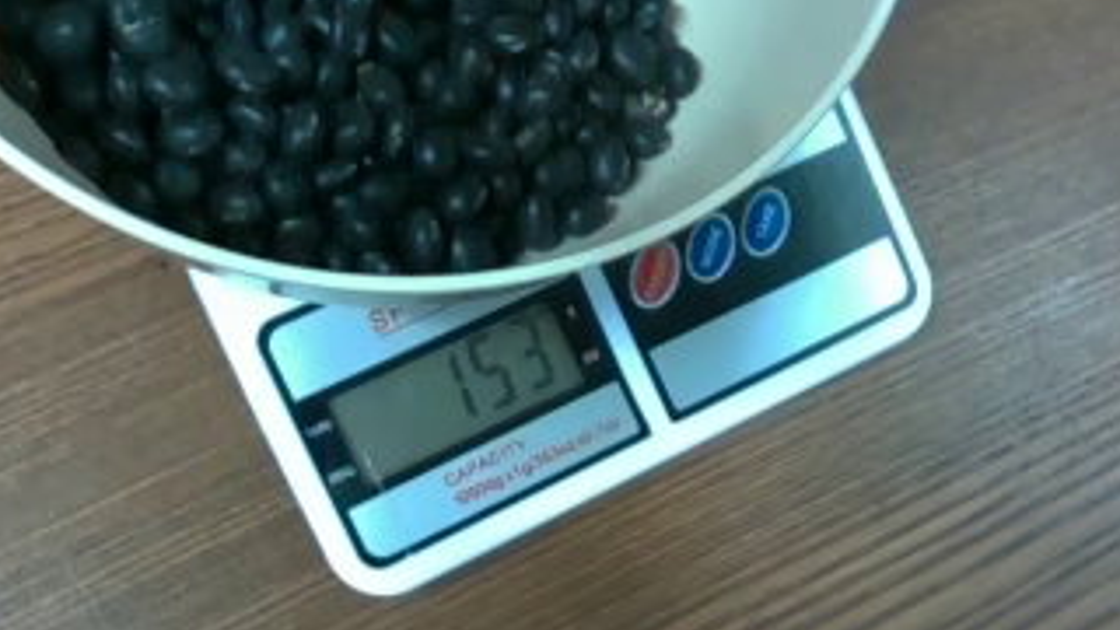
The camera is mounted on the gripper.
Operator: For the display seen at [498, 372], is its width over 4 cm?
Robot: No
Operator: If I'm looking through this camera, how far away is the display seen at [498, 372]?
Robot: 24.2 cm
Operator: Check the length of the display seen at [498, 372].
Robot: 5.1 cm
